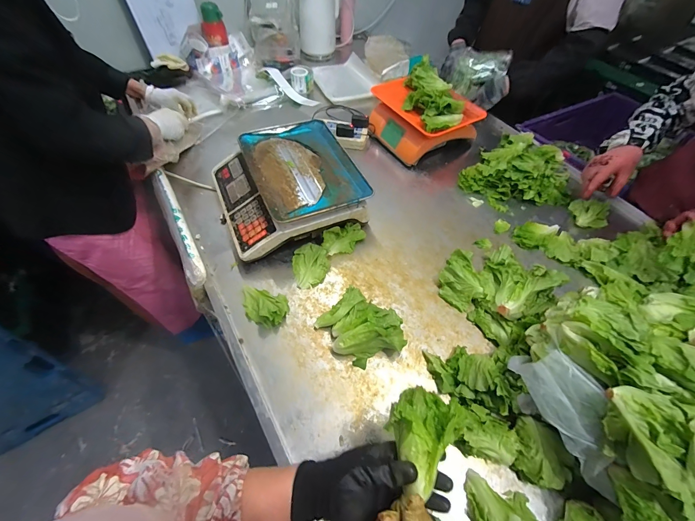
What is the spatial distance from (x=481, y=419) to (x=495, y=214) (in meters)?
0.532

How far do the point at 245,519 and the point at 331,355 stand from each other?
0.276 m

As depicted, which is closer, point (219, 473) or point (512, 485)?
point (219, 473)

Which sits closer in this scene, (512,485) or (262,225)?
(512,485)

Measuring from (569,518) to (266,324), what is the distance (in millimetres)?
563

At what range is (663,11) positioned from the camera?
1.193 meters

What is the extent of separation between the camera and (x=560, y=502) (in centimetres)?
45.8

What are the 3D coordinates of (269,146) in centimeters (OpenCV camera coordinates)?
(-19.5, -28.6, 74.0)

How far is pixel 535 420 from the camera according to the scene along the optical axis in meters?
0.479

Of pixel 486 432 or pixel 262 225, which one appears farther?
pixel 262 225

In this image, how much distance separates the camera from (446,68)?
1.045 metres

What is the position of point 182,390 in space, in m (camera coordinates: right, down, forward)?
(-0.682, 0.535, 1.213)

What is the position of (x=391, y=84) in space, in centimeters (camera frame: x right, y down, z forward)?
(13.6, -53.9, 89.9)

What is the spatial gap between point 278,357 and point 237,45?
113.2 cm

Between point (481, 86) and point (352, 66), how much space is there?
19.52 inches

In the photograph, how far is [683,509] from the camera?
0.334 m

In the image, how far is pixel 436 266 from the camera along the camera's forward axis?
26.93 inches

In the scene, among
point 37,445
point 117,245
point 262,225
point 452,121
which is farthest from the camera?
point 37,445

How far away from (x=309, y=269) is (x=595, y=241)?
2.278 ft

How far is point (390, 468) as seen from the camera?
1.088 ft

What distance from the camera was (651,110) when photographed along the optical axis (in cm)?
72.7

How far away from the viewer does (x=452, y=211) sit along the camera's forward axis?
798 millimetres

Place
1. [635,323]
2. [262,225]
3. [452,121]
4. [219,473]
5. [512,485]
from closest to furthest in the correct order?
[219,473] → [635,323] → [512,485] → [262,225] → [452,121]
